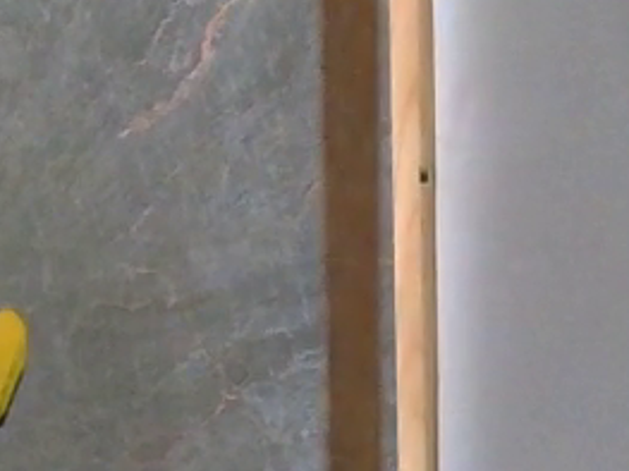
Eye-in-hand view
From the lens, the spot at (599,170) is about 320 mm away.
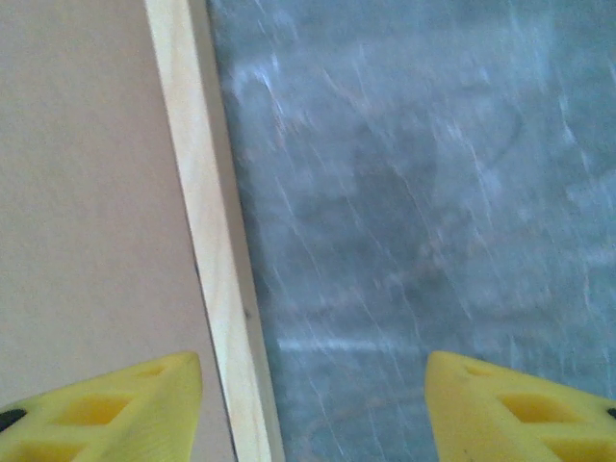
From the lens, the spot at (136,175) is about 154 mm away.
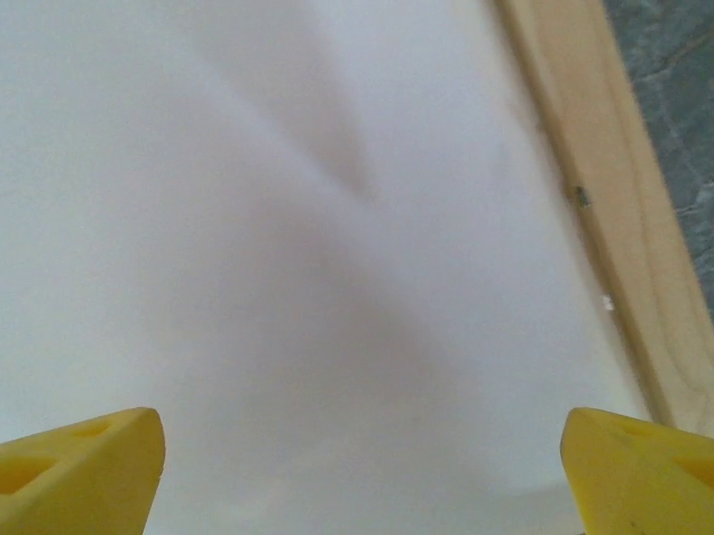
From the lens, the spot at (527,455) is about 124 mm away.
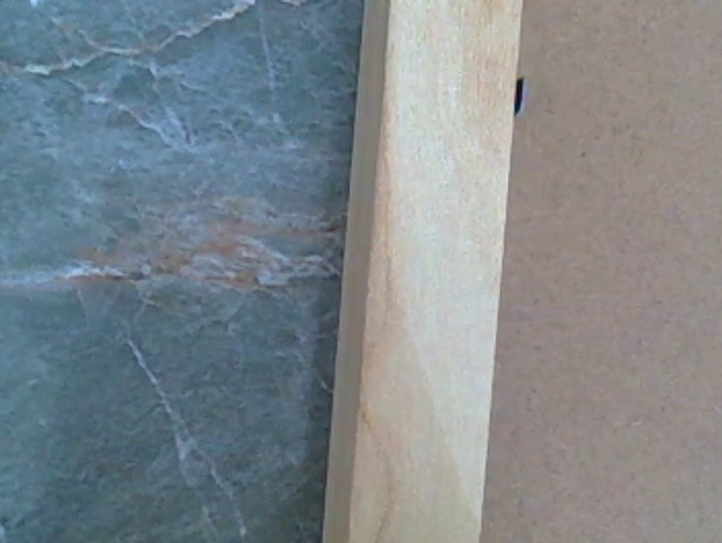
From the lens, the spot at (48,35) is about 94 mm away.
